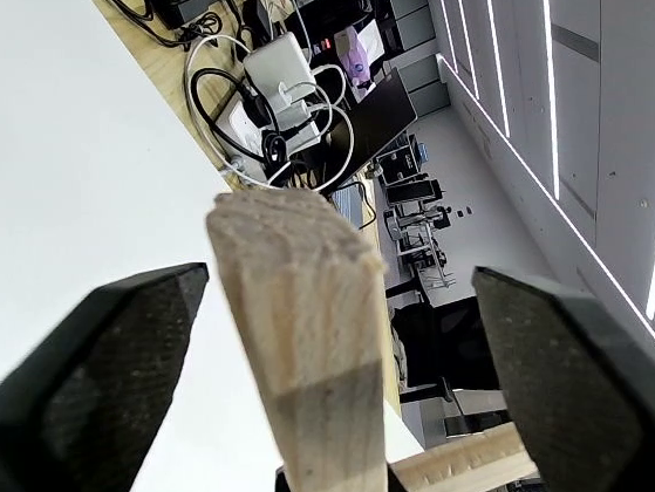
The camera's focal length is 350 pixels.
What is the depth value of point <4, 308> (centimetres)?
The camera is 17.8 cm from point <4, 308>.

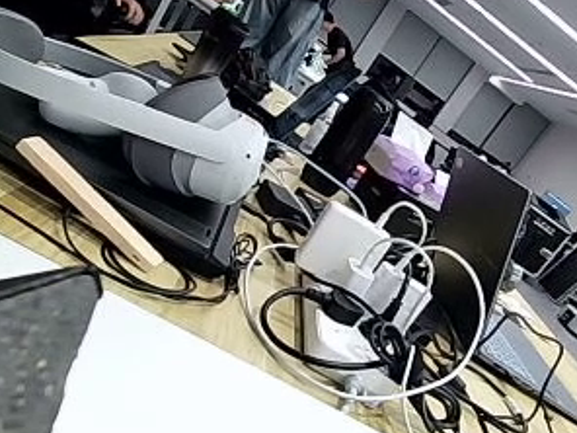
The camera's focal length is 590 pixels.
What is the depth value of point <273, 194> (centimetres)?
The camera is 83.5 cm from point <273, 194>.

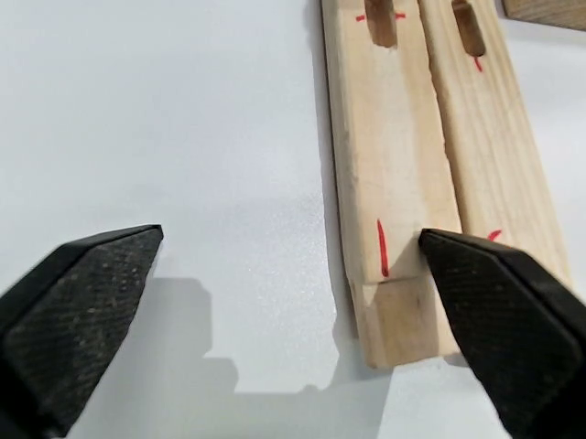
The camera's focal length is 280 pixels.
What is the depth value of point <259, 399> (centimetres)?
The camera is 10.3 cm from point <259, 399>.

